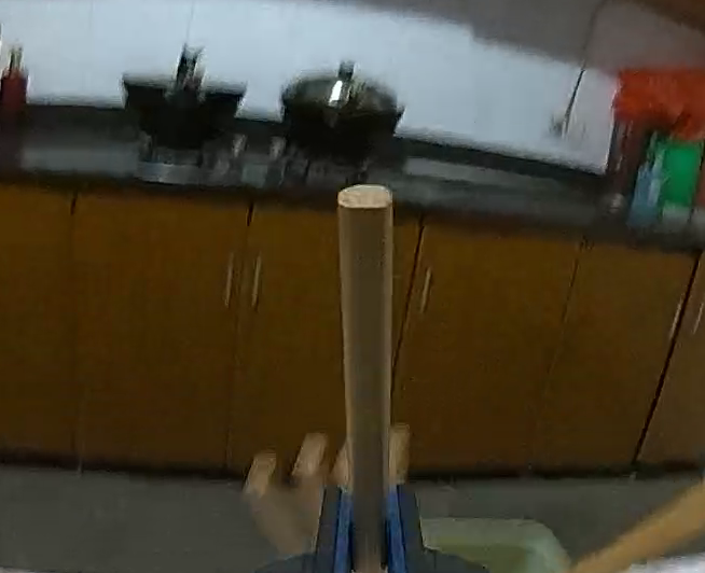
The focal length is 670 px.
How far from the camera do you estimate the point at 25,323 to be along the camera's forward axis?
4.486 feet

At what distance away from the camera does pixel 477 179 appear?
1950 mm

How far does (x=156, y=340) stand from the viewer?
1.45 meters

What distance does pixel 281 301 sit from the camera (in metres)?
1.47

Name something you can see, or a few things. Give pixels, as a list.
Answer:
- wooden chopstick [367,352]
- pale green utensil holder [496,551]

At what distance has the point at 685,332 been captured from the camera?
172.1 cm

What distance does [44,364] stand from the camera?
1.41 m

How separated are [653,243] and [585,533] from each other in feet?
2.58

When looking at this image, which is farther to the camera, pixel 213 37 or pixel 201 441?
pixel 213 37

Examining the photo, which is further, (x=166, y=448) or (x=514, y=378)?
(x=514, y=378)

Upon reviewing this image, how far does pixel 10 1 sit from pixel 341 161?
1.11 meters

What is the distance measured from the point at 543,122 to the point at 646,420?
0.99 metres

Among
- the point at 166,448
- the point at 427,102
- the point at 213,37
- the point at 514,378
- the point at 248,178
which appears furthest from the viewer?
the point at 427,102

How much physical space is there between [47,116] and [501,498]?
1686 mm

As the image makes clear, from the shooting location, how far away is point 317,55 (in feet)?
6.14

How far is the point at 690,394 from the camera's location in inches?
70.97

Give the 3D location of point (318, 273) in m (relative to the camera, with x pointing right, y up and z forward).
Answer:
(-0.075, 0.030, 1.470)

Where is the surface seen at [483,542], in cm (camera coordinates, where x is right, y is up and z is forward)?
(6.9, -13.4, 32.6)
